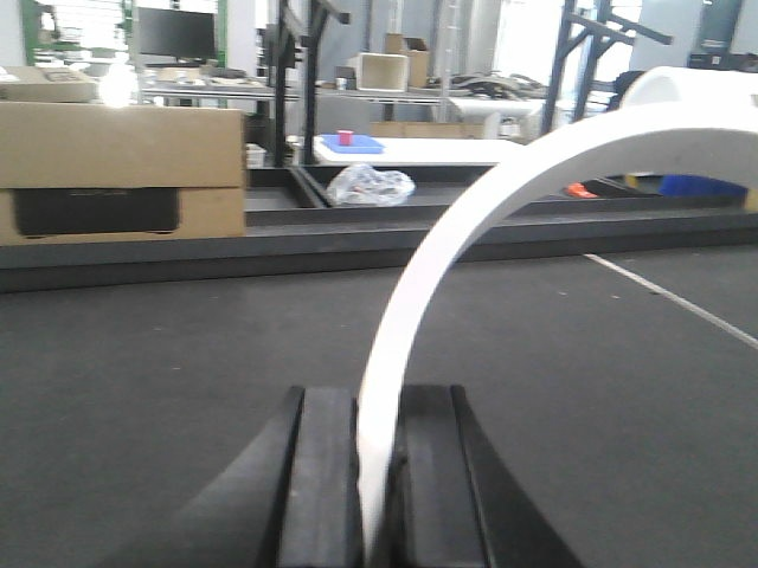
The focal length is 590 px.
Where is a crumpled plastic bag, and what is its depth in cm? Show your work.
Position in the image: (368, 184)
Edge pixels: (329, 185), (415, 185)
Apparent span = 415 - 329 = 86 px
True span: about 27.7 cm
Distance = focal length * true span / apparent span = 590 * 27.7 / 86 = 190.0 cm
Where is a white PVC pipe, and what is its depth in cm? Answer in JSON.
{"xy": [475, 213], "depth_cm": 12.2}
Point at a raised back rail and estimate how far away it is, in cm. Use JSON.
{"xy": [357, 243], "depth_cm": 107.8}
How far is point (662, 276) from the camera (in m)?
1.190
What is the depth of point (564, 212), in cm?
150.2
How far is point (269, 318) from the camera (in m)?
0.903
